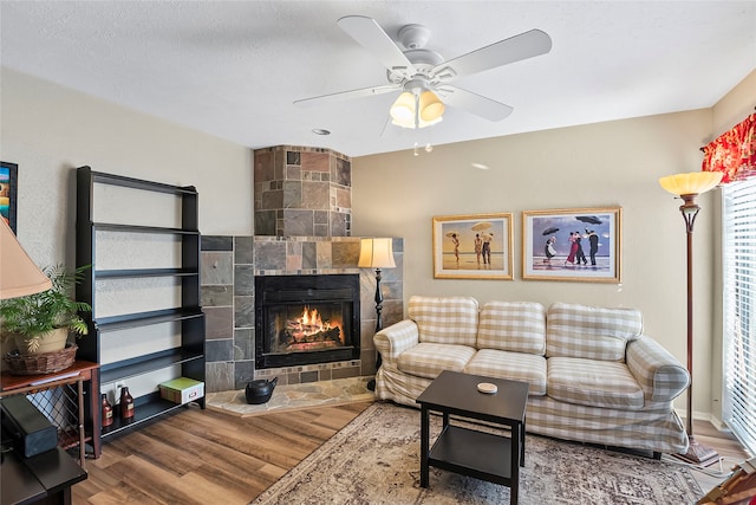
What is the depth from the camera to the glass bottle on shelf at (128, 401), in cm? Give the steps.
Edge pixels: (125, 386), (128, 419)
Real size across the view ≈ 25.6 cm
Size in the image = √((128 - 125)² + (419 - 386)²) = 33 px
Focal length ≈ 360 px
Depth = focal length · real size / size in the image = 360 · 25.6 / 33 = 279.3 cm
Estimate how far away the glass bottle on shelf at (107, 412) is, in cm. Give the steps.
Edge pixels: (106, 394), (106, 427)
Real size across the view ≈ 24.5 cm
Size in the image = 427 - 394 = 33 px
Depth = focal length · real size / size in the image = 360 · 24.5 / 33 = 267.3 cm
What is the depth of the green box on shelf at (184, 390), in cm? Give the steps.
Edge pixels: (160, 394), (204, 386)
Real size across the view ≈ 38.9 cm
Size in the image = √((204 - 160)² + (394 - 386)²) = 45 px
Depth = focal length · real size / size in the image = 360 · 38.9 / 45 = 311.2 cm
